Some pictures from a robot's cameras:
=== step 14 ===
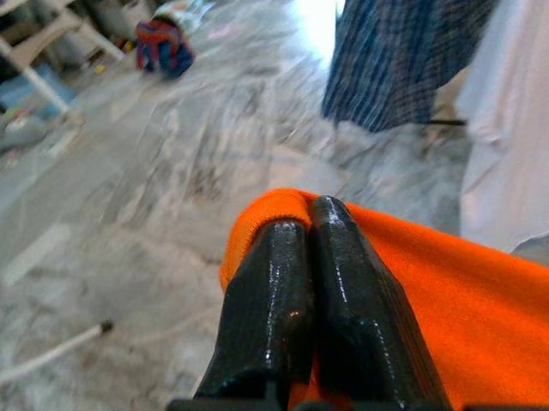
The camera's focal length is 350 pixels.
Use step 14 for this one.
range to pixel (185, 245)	1.05 m
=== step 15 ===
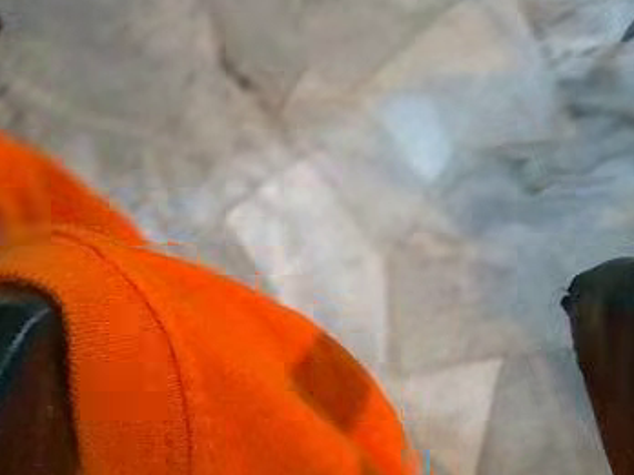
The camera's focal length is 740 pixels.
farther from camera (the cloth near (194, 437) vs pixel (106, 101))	pixel (106, 101)
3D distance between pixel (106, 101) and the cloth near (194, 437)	0.91 m
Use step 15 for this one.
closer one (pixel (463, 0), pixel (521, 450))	pixel (521, 450)
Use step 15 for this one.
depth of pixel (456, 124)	1.04 m
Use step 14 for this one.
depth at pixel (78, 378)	0.87 m
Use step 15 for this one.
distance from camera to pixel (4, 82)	0.93 m
